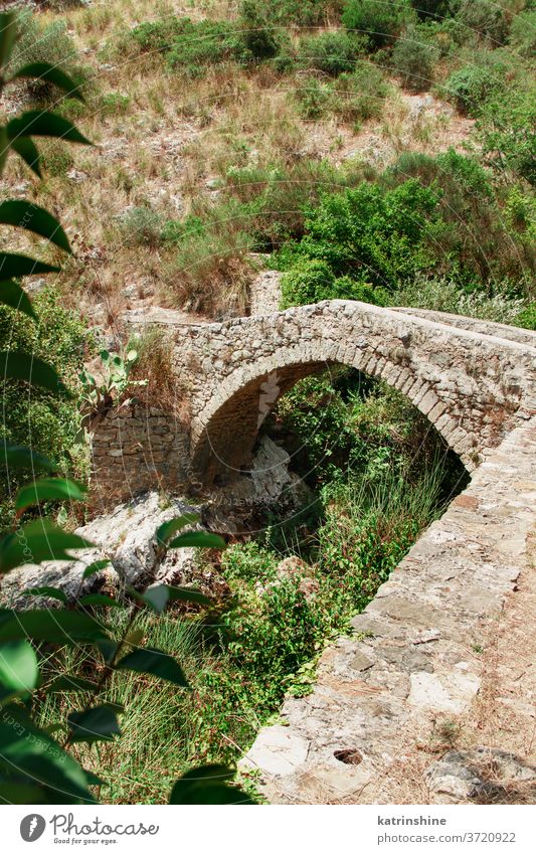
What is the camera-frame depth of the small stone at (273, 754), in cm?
296.5
